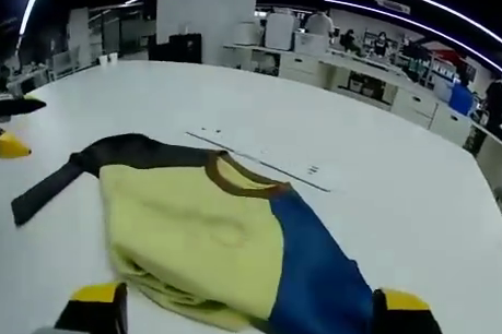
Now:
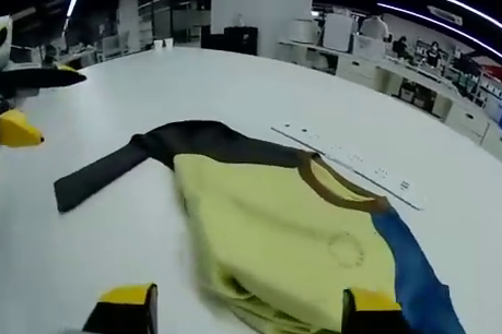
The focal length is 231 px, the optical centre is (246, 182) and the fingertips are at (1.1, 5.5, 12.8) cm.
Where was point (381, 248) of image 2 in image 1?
[272, 227]
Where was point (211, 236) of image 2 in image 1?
[120, 231]
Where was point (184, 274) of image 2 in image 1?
[105, 264]
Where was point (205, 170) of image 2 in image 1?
[124, 177]
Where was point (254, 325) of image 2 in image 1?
[153, 298]
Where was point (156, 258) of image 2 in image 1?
[87, 257]
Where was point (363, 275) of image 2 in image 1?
[251, 253]
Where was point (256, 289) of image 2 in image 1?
[151, 269]
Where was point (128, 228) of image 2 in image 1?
[66, 233]
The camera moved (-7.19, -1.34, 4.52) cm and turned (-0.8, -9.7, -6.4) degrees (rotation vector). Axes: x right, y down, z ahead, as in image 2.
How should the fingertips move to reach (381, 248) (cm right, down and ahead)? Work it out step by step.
Same point in image 1: (272, 227)
Lens distortion: too large to triangulate
Depth ≈ 20.7 cm
Right of the camera ≈ 14.3 cm
Down from the camera ≈ 7.0 cm
From the fingertips = (right, down, depth) - fingertips = (14.3, 7.0, 20.7) - (1.1, 5.5, 12.8) = (13.2, 1.5, 7.9) cm
Between the fingers? no
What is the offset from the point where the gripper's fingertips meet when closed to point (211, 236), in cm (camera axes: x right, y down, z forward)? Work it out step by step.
Same point in image 1: (120, 231)
Lens distortion: too large to triangulate
Depth ≈ 17.7 cm
Right of the camera ≈ -2.7 cm
Down from the camera ≈ 4.3 cm
From the fingertips = (right, down, depth) - fingertips = (-2.7, 4.3, 17.7) - (1.1, 5.5, 12.8) = (-3.8, -1.2, 4.9) cm
Between the fingers? no
